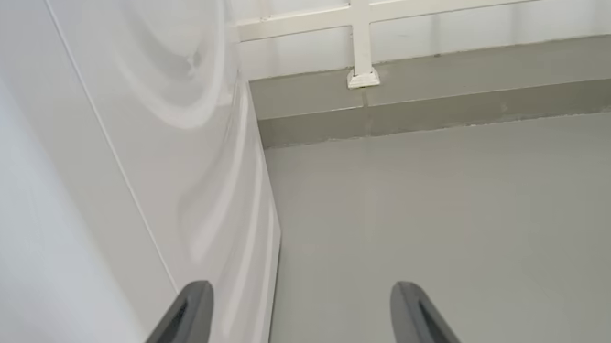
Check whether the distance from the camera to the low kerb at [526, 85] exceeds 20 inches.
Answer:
Yep.
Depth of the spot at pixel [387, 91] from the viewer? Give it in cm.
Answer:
110
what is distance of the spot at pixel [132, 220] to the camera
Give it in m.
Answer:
0.25
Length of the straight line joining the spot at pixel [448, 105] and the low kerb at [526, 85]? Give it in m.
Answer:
0.16
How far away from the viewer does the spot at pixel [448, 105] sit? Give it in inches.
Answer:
41
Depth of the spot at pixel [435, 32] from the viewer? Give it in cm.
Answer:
124
